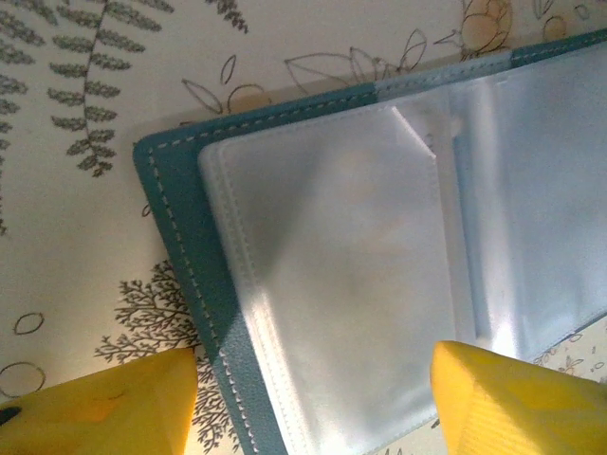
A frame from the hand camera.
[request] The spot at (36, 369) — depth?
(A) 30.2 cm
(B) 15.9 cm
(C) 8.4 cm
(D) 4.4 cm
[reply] C
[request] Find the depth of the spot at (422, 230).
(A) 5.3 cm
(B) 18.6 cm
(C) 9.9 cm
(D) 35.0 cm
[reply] C
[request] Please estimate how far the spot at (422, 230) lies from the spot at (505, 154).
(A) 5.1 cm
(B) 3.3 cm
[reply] B
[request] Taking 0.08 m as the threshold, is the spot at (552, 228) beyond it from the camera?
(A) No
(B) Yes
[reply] B
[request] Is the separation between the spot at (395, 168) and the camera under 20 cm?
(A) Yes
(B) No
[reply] A
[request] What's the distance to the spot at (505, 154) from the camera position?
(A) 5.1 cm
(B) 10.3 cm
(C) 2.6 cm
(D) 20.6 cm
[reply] B
